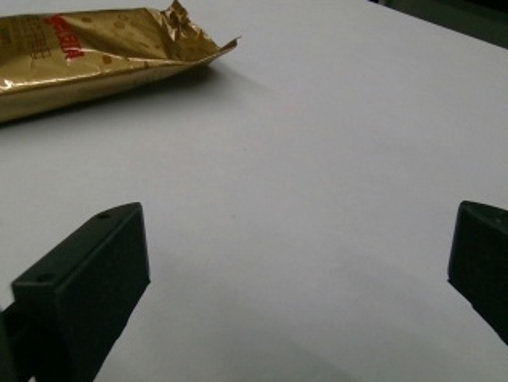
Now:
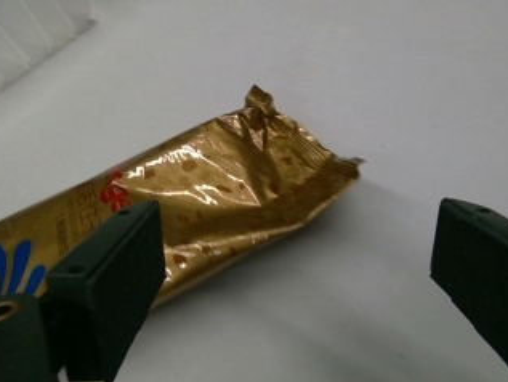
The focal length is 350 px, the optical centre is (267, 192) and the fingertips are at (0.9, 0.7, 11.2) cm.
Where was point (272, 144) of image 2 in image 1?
[181, 40]
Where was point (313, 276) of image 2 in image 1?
[184, 121]
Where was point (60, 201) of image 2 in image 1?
[3, 19]
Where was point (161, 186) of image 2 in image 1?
[95, 28]
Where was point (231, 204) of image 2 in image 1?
[147, 52]
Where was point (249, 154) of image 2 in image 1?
[164, 35]
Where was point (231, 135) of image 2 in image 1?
[154, 21]
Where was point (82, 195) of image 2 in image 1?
[25, 18]
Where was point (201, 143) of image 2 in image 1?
[130, 17]
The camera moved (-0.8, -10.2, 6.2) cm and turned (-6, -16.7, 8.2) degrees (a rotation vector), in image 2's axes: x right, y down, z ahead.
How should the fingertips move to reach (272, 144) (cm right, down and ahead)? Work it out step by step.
Same point in image 1: (181, 40)
Lens distortion: small
With the camera's turn undone = (181, 40) rotated by (6, 16.7, -8.2) degrees = (259, 8)
Shift in y = 8 − 144 = -136 px
Pixels from centre = 8 − 192 = -184 px
Depth = (focal length × move down − pixels from centre × move ahead) ÷ shift = (350 × (-10.2) − (-184) × 6.2) ÷ (-136) = (-3570 − (-1140.8)) ÷ (-136) = -2429.2 ÷ (-136) = 17.9 cm
Right of the camera = (x − centre x) × depth ÷ focal length = (272 − 267) × 17.9 ÷ 350 = 0.3 cm
Down from the camera = (y − centre y) × depth ÷ focal length = (144 − 192) × 17.9 ÷ 350 = -2.5 cm
Offset = (right, down, depth) − fingertips = (0.3, -2.5, 17.9) − (0.9, 0.7, 11.2) = (-0.6, -3.2, 6.7) cm
Between the fingers? no
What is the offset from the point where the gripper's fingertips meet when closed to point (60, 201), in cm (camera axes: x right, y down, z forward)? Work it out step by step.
Same point in image 1: (3, 19)
Lens distortion: small
With the camera's turn undone = (3, 19) rotated by (6, 16.7, -8.2) degrees = (108, 33)
Shift in y = 33 − 201 = -168 px
Pixels from centre = 33 − 192 = -159 px
Depth = (focal length × move down − pixels from centre × move ahead) ÷ shift = (350 × (-10.2) − (-159) × 6.2) ÷ (-168) = (-3570 − (-985.8)) ÷ (-168) = -2584.2 ÷ (-168) = 15.4 cm
Right of the camera = (x − centre x) × depth ÷ focal length = (60 − 267) × 15.4 ÷ 350 = -9.1 cm
Down from the camera = (y − centre y) × depth ÷ focal length = (201 − 192) × 15.4 ÷ 350 = 0.4 cm
Offset = (right, down, depth) − fingertips = (-9.1, 0.4, 15.4) − (0.9, 0.7, 11.2) = (-10.0, -0.3, 4.2) cm
Between the fingers? no
